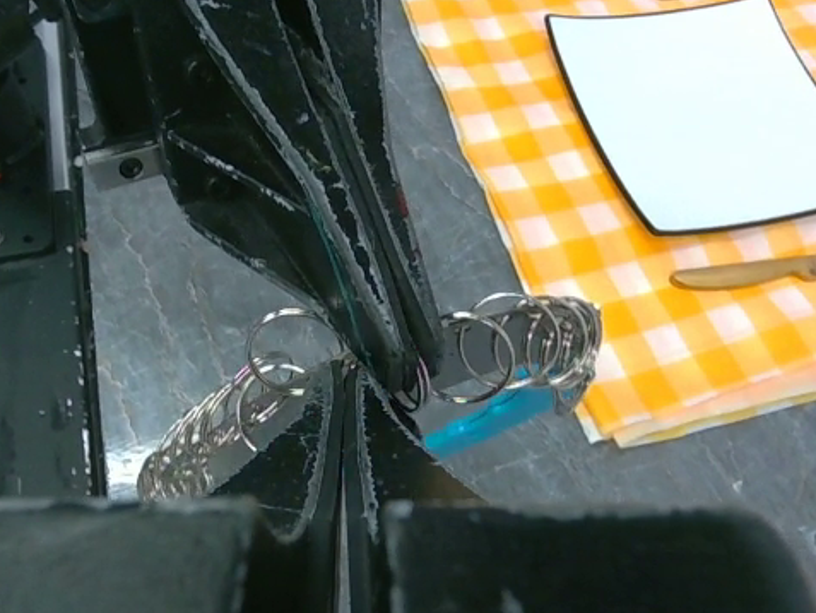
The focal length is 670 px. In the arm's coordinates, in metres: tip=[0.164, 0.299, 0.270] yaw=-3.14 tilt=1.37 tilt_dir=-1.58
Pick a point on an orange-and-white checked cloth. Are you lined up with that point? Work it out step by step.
Orange-and-white checked cloth: pixel (690, 362)
Going straight down, the gripper lands at: (345, 384)
Error right in the image: about 0.246 m
Error up in the image: about 0.117 m
Image right, in the arm's axes = (cos(yaw), sin(yaw)) = (cos(-3.14), sin(-3.14)) = (-1.000, -0.002)
Image up, in the arm's axes = (-sin(yaw), cos(yaw)) = (0.002, -1.000)
Move = error right * image right + error up * image up = 0.246 * (-1.000, -0.002) + 0.117 * (0.002, -1.000) = (-0.246, -0.117) m
Goal = tip + move = (0.164, 0.299) + (-0.246, -0.117) = (-0.082, 0.182) m
Length of the move = sqrt((-0.246)^2 + (-0.117)^2) = 0.272 m
Lined up (within 0.02 m)? 0.272 >= 0.02, so no
